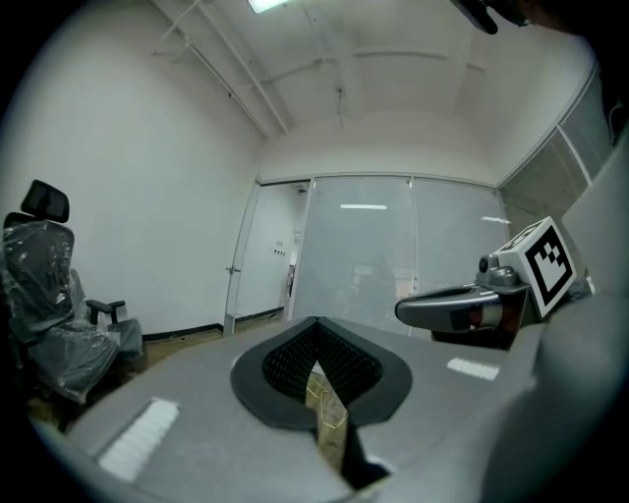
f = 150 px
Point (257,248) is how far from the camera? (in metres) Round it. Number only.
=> 2.3
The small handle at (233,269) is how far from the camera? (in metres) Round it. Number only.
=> 1.2
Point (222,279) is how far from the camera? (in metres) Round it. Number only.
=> 1.9
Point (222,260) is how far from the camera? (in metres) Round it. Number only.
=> 1.9
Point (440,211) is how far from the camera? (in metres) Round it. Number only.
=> 1.3
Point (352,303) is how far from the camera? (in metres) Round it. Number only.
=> 1.4
